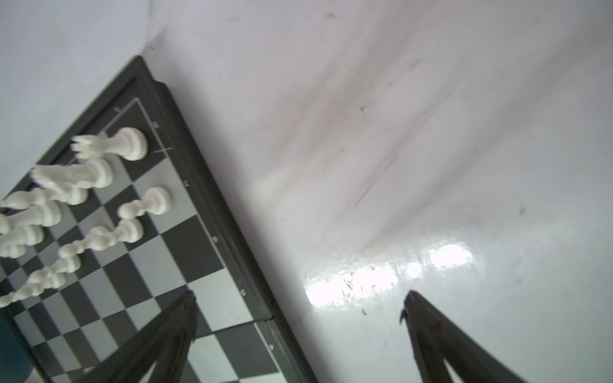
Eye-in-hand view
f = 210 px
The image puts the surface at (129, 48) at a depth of 14 cm.
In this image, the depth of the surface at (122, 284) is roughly 16 cm.
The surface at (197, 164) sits 13 cm from the camera.
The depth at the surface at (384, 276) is 13 cm.
